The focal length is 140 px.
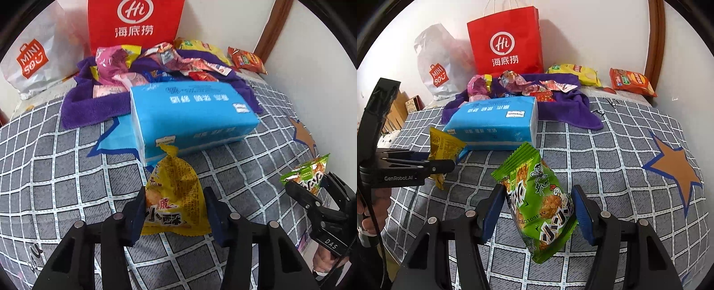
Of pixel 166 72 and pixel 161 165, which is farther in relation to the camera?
pixel 166 72

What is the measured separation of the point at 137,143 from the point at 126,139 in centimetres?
1.9

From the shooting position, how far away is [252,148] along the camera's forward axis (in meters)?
0.205

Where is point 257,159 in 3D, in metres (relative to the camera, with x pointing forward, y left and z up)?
(0.195, -0.132, -0.007)

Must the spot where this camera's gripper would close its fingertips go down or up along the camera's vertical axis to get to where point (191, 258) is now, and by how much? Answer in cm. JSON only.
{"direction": "down", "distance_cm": 7.3}

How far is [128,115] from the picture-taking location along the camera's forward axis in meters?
0.190

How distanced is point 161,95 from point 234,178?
13.8cm

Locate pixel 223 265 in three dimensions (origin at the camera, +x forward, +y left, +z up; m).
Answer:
(0.113, -0.054, -0.127)

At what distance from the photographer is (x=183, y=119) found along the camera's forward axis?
0.129m

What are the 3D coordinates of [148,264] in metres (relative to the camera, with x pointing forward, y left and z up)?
(0.104, 0.028, -0.110)

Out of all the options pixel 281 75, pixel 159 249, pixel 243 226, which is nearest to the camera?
pixel 243 226

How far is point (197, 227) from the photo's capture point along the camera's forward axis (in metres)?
0.105

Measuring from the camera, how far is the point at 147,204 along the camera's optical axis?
0.101 m

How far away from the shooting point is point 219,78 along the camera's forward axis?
0.909ft

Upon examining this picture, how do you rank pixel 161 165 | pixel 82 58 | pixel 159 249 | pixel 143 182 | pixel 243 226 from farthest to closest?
pixel 82 58
pixel 143 182
pixel 159 249
pixel 161 165
pixel 243 226

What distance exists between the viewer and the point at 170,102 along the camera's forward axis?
13.5 cm

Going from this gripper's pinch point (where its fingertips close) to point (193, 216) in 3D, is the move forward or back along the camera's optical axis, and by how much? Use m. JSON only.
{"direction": "back", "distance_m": 0.032}

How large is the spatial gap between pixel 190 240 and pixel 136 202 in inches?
3.02

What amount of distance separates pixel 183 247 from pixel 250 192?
11.2 centimetres

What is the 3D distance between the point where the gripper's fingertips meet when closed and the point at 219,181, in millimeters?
66

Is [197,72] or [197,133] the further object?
[197,72]

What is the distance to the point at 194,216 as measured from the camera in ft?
0.325

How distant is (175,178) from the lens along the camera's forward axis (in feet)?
0.298

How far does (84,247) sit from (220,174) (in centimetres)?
16.4

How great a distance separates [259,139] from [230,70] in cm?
18.1

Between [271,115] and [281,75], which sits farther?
[281,75]

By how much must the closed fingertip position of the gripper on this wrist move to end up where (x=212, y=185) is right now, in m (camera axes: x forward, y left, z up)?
(0.032, -0.046, -0.002)
